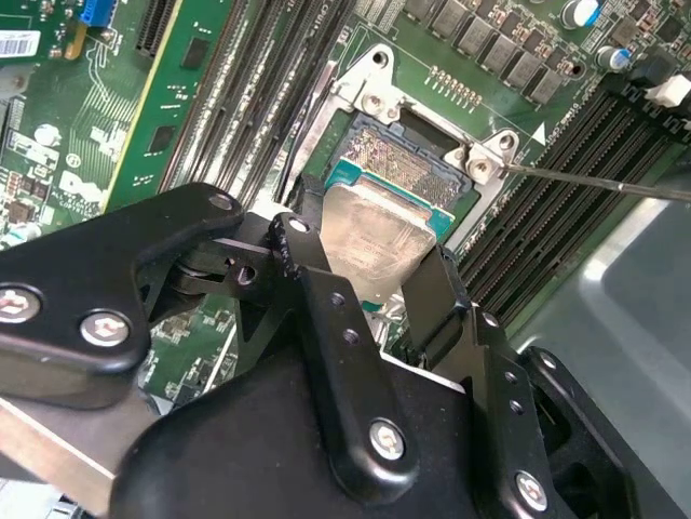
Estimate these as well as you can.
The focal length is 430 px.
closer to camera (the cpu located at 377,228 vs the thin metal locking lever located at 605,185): The thin metal locking lever
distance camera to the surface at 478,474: 0.071 metres
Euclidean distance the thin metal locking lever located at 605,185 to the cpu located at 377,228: 0.067 metres
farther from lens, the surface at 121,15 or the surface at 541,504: The surface at 121,15
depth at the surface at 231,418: 0.060 metres
